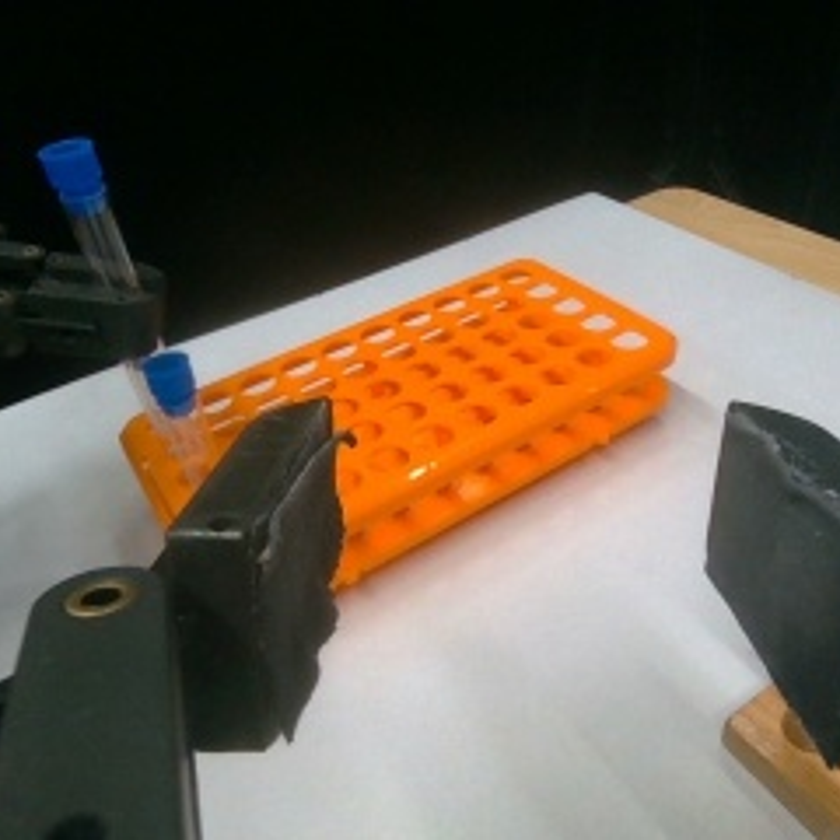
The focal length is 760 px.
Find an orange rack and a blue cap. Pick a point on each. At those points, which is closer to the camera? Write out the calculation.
Orange rack: at (495, 376), depth: about 36.0 cm
Blue cap: at (68, 159), depth: about 23.0 cm
Compare the depths: 23.0 < 36.0
Answer: blue cap
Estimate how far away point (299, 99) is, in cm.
105.5
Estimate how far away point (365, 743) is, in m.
0.27
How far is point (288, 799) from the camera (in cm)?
25.6
